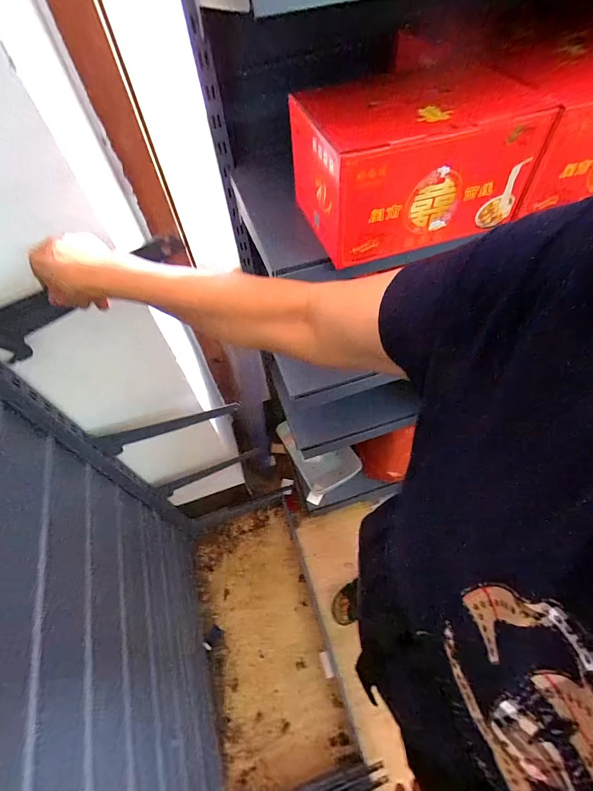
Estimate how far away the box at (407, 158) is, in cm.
49.9
